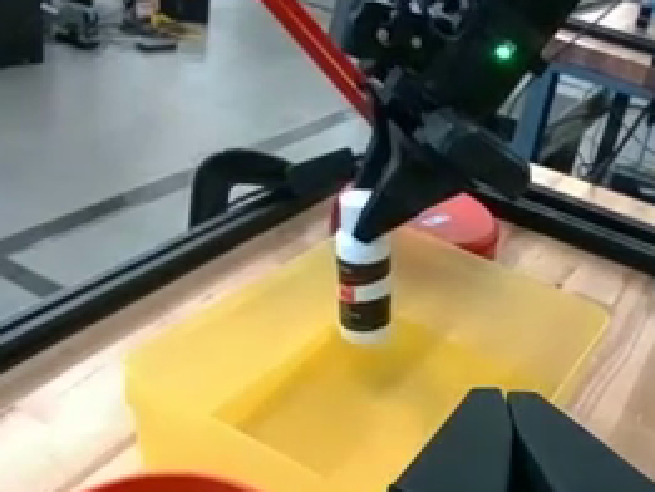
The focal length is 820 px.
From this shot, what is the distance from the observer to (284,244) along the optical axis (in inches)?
26.52

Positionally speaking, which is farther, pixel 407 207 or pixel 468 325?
pixel 468 325

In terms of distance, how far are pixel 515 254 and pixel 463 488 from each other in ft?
2.179

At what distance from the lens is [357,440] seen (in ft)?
1.538

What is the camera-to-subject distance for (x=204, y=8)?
447.1cm

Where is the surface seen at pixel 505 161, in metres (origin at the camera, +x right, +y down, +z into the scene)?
(0.090, -0.042, 0.404)

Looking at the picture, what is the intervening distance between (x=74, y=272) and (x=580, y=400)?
185.1 centimetres

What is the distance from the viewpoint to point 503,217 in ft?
2.591

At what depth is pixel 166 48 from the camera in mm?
4070

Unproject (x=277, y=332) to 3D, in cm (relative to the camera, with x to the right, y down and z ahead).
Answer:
(-3.0, 5.5, 51.5)

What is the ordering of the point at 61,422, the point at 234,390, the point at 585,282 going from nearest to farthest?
1. the point at 61,422
2. the point at 234,390
3. the point at 585,282

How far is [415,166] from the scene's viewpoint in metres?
0.458

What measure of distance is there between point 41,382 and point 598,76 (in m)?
1.497

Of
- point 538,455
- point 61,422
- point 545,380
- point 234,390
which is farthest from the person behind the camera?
point 545,380

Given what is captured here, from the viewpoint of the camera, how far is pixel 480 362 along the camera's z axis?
55.9 centimetres

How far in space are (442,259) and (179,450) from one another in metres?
0.248

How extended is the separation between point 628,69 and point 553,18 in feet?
4.444

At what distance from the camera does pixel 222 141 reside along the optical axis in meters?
3.149

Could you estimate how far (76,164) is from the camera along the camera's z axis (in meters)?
2.793

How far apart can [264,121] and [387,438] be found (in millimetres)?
3021

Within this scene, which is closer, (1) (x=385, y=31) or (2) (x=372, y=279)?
(1) (x=385, y=31)

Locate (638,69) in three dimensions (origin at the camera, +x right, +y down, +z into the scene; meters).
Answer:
(0.651, -0.370, 1.659)

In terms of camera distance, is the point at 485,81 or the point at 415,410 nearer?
the point at 485,81
